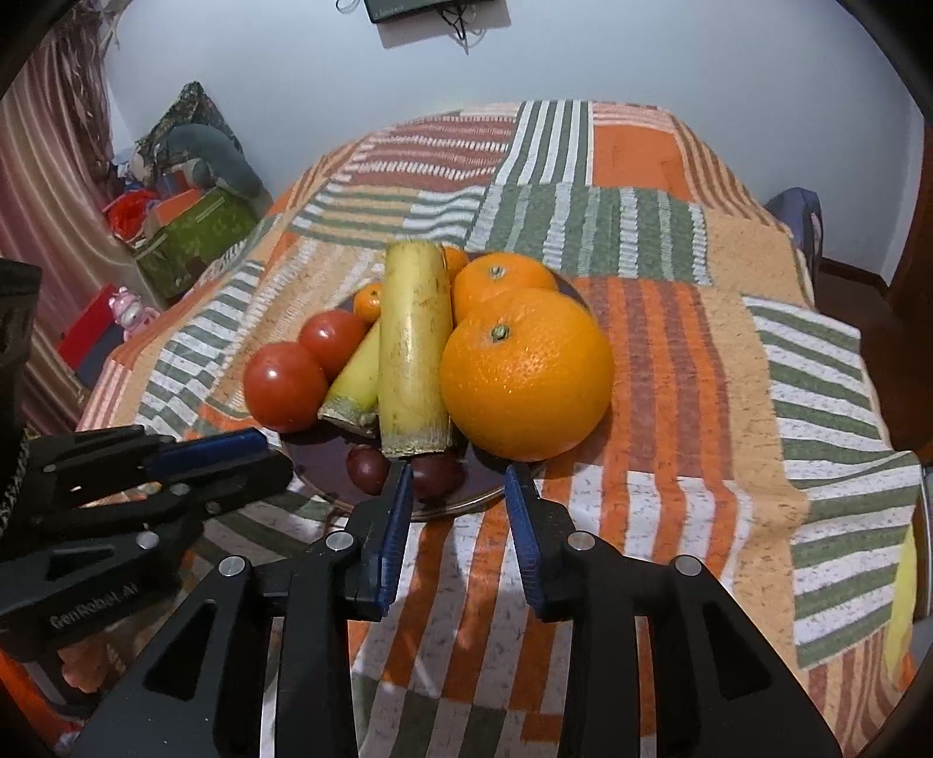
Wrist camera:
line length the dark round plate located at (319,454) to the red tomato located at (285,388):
4 cm.
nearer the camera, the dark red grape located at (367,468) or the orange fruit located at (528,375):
The orange fruit.
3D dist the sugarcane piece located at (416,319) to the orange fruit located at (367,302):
8 cm.
